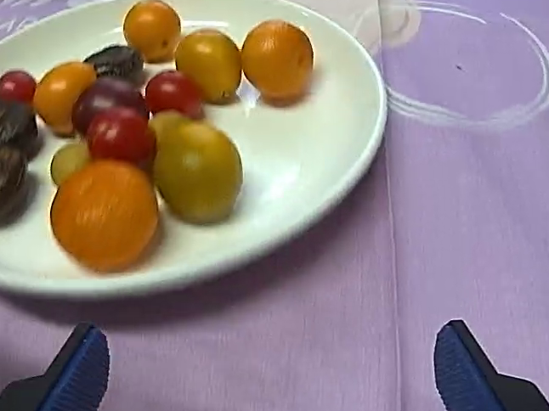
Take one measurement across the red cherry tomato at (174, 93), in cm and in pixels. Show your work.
Physical size ~ 3.0 cm
Edge pixels: (144, 90), (202, 97)
Size in pixels = sqrt((202 - 144)**2 + (97 - 90)**2) = 58 px
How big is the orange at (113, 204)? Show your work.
Physical size ~ 4.3 cm
Edge pixels: (71, 255), (141, 171)
Size in pixels = sqrt((141 - 71)**2 + (255 - 171)**2) = 109 px
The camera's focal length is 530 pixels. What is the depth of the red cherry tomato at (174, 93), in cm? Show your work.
Depth = focal length * physical size / size in pixels = 530 * 3.0 / 58 = 27.4 cm
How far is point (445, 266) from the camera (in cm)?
20.7
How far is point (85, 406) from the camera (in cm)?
9.8
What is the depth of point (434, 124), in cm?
26.8
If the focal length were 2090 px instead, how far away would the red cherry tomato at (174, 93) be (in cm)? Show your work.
Depth = focal length * physical size / size in pixels = 2090 * 3.0 / 58 = 108.1 cm
